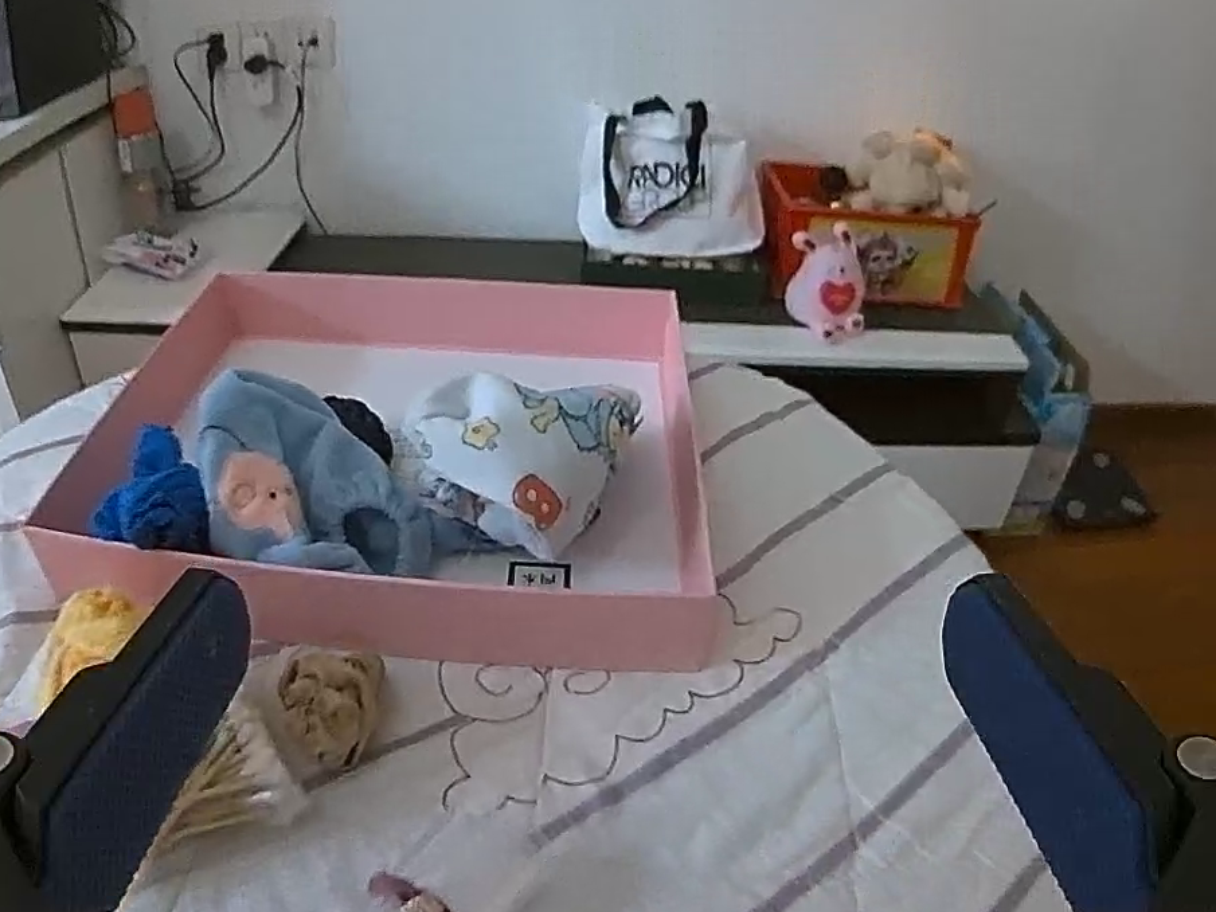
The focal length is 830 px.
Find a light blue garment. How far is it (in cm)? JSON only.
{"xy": [280, 500], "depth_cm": 30.9}
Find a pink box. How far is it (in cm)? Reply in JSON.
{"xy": [468, 621], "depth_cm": 29.4}
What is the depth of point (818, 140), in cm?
137.8
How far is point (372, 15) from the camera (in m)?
1.267
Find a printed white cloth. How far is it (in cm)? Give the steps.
Location: (528, 453)
Opposite edges: (422, 401), (607, 487)
Apparent size = sqrt((607 - 422)^2 + (487 - 401)^2) = 204 px
Physical size ≈ 8.3 cm
Depth = focal length * physical size / apparent size = 830 * 8.3 / 204 = 33.8 cm
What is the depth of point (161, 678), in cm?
8.4
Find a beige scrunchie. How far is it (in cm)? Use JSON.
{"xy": [333, 701], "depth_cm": 25.3}
